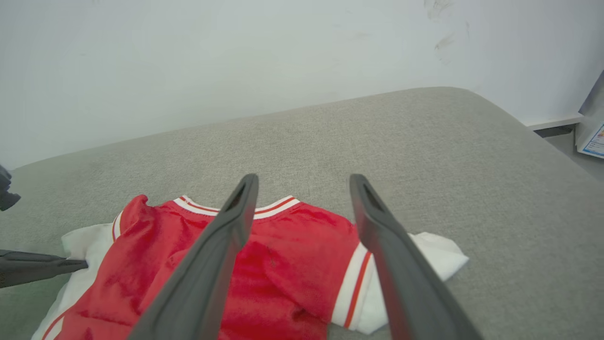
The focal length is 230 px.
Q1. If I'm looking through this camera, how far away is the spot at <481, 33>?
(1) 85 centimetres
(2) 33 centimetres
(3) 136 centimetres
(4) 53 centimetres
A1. (4) 53 centimetres

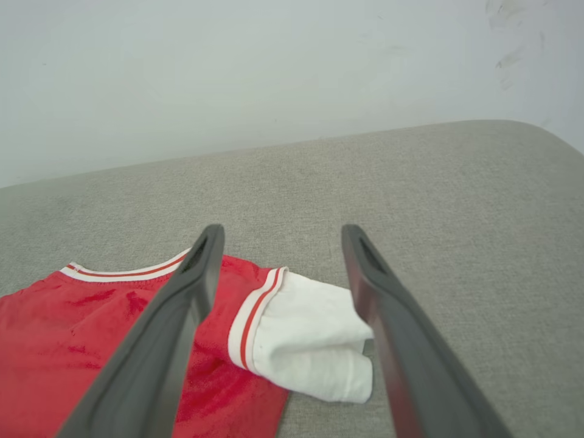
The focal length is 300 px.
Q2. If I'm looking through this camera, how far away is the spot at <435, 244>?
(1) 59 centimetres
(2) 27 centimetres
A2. (2) 27 centimetres

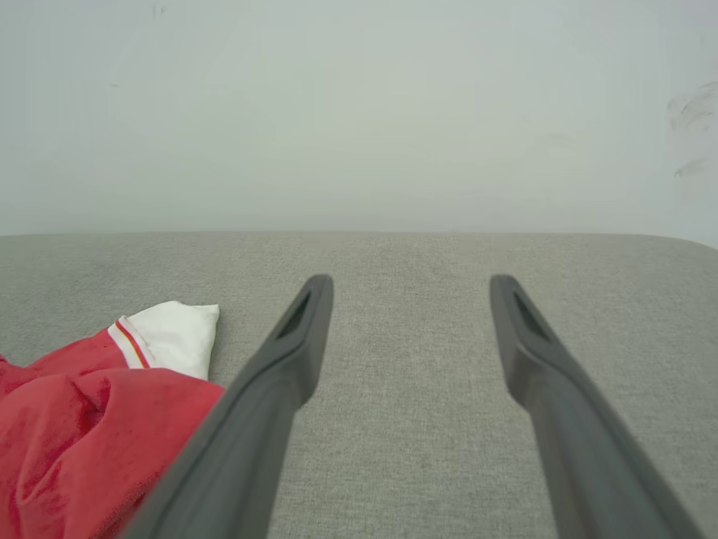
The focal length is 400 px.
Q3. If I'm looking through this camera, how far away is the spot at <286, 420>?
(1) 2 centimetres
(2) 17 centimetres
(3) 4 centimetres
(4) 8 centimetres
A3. (4) 8 centimetres

